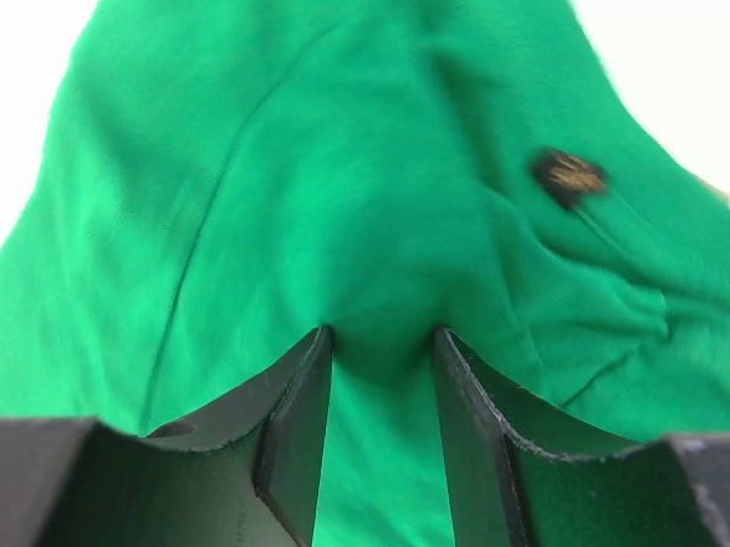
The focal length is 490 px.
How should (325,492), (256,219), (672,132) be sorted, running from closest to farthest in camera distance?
(672,132) < (256,219) < (325,492)

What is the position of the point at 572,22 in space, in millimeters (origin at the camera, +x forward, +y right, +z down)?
(116, 50, -61)

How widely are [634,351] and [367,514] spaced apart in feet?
0.34

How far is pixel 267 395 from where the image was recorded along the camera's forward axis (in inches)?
3.66

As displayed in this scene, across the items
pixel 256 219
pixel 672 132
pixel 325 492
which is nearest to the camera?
pixel 672 132

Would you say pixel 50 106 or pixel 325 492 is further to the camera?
pixel 325 492

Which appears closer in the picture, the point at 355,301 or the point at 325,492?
the point at 355,301

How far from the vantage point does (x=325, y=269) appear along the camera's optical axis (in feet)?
0.48

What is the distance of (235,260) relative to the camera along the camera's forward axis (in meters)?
0.15

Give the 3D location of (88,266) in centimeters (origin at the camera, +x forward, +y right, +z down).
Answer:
(16.0, -8.9, -0.2)

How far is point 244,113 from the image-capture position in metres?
0.14

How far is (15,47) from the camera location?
5.78 inches

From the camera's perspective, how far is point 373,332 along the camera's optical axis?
14.8cm

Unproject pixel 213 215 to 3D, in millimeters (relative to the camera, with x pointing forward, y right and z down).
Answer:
(149, -45, -17)

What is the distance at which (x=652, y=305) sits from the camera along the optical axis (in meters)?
0.13

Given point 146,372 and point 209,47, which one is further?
point 146,372

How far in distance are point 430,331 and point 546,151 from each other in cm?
6.0

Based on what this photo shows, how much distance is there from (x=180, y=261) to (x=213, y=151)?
0.120ft

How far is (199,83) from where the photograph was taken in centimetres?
13.8

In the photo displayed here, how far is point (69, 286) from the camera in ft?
0.54

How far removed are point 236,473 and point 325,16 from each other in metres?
0.11

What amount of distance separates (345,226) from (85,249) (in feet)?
0.28

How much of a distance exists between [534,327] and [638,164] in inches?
2.03
